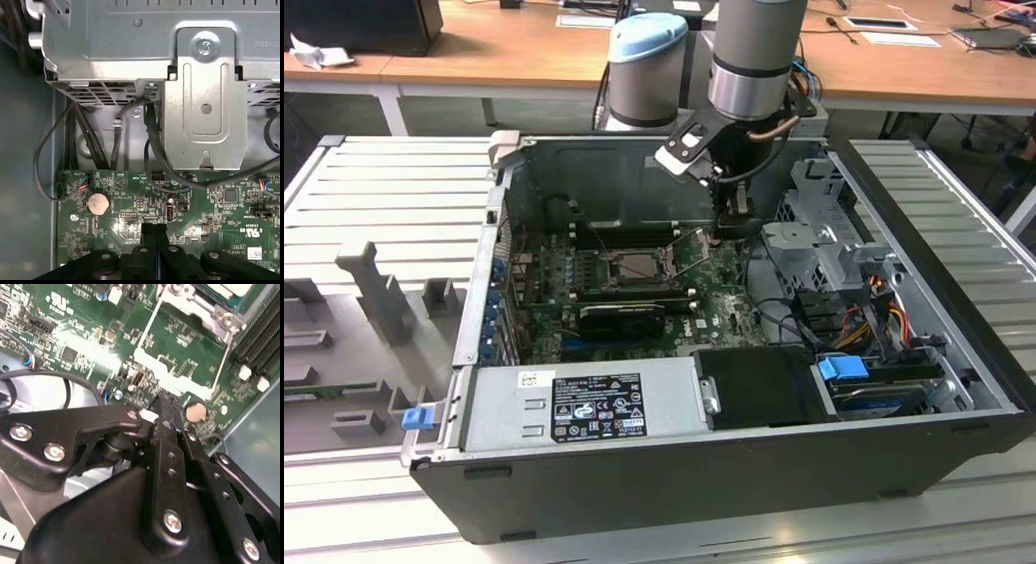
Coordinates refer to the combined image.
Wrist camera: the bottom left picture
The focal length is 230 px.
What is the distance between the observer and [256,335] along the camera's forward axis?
18.0 cm

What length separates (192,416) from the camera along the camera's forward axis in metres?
0.22

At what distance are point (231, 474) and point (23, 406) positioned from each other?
0.692 ft

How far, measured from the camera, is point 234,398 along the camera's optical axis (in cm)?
21.3

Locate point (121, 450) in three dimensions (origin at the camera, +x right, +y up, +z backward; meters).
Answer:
(-0.009, -0.013, -0.110)

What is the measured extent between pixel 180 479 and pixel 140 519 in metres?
0.02

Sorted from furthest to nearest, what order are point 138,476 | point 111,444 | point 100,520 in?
point 111,444 > point 138,476 > point 100,520

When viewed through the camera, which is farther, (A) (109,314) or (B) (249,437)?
(B) (249,437)

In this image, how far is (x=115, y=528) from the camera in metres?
0.06

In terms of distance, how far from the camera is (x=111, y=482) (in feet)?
0.25

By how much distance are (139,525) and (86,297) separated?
16.5 cm

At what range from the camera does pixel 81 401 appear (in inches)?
9.14

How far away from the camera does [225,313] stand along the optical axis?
167 mm

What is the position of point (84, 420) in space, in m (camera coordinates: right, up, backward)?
(-0.022, 0.002, -0.093)

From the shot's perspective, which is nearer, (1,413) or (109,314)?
(109,314)

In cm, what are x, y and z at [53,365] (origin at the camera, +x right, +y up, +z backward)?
(-7.4, 5.0, -19.9)

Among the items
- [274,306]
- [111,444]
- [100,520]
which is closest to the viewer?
[100,520]

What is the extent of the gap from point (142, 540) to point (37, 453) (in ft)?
0.12

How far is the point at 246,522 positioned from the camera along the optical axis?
7.5 cm

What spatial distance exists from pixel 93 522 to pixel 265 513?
73mm

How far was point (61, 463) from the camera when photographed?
0.07 metres

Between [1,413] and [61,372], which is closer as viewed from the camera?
[61,372]

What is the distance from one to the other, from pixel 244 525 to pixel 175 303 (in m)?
0.15
